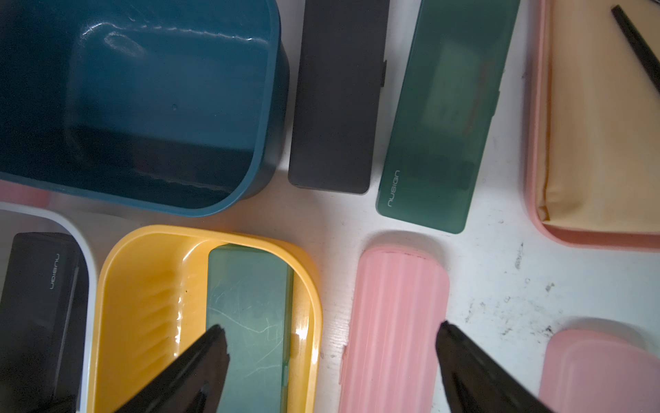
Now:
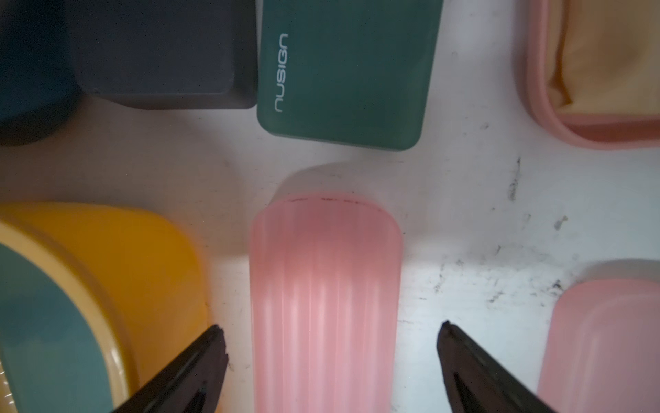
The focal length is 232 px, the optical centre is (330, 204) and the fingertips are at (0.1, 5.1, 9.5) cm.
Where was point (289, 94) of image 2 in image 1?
[396, 198]
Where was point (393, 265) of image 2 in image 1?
[441, 299]
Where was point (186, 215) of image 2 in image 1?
[313, 250]
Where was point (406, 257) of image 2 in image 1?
[449, 296]
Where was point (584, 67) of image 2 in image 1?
[557, 201]
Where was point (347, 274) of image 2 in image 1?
[413, 301]
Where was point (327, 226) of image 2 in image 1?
[405, 270]
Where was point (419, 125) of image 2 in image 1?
[464, 221]
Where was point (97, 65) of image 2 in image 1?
[300, 173]
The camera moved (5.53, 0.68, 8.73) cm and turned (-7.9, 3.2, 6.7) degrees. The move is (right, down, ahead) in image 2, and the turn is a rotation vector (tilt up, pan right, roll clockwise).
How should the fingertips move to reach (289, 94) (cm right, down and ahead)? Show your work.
In image 1: (396, 198)
Lens distortion: small
Without the rotation = (396, 198) rotated by (7.9, -3.2, -6.7) degrees = (380, 159)
Disparity in x = 380 - 289 = 91 px
Pixels from centre = 380 - 330 = 50 px
Depth = (focal length * move right - pixels from centre * move ahead) / disparity = (232 * 5.53 - 50 * 8.73) / 91 = (1282.96 - 436.5) / 91 = 846.46 / 91 = 9.3 cm
Right of the camera: about -1.6 cm
Down from the camera: about -4.1 cm
Offset = (right, down, depth) - fingertips = (-1.6, -4.1, 9.3) - (0.1, 5.1, 9.5) = (-1.7, -9.2, -0.2) cm
Between the fingers? no
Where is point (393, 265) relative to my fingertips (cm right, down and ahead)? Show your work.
In image 1: (441, 299)
Lens distortion: small
Without the rotation = (441, 299) rotated by (7.9, -3.2, -6.7) degrees = (429, 250)
Disparity in x = 429 - 393 = 36 px
Pixels from centre = 429 - 330 = 99 px
Depth = (focal length * move right - pixels from centre * move ahead) / disparity = (232 * 5.53 - 99 * 8.73) / 36 = (1282.96 - 864.27) / 36 = 418.69 / 36 = 11.6 cm
Right of the camera: about 3.2 cm
Down from the camera: about 2.8 cm
Offset = (right, down, depth) - fingertips = (3.2, 2.8, 11.6) - (0.1, 5.1, 9.5) = (3.1, -2.3, 2.1) cm
Between the fingers? no
